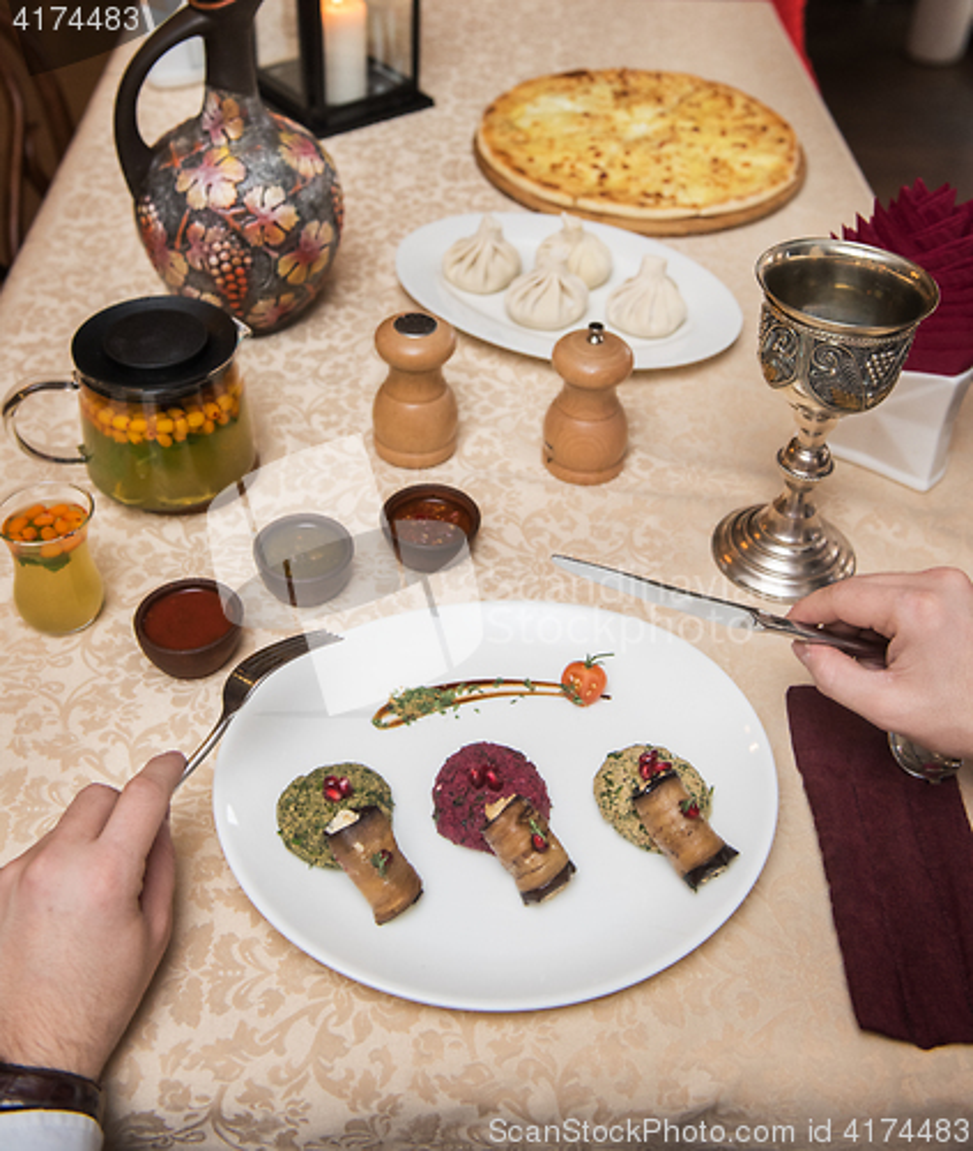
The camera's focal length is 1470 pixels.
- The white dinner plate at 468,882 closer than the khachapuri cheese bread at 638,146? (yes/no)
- Yes.
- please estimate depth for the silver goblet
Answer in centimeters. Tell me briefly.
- 81.4 cm.
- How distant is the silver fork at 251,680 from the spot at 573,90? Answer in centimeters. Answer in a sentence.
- They're about 79.4 cm apart.
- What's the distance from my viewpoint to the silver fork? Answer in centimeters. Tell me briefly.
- Roughly 79.4 cm.
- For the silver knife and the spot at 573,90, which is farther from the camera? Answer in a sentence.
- I'd go with the spot at 573,90.
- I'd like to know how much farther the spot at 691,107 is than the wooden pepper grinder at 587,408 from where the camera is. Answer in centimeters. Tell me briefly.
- Just about 41.9 cm.
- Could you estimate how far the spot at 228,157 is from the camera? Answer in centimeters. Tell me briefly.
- Around 95.2 cm.
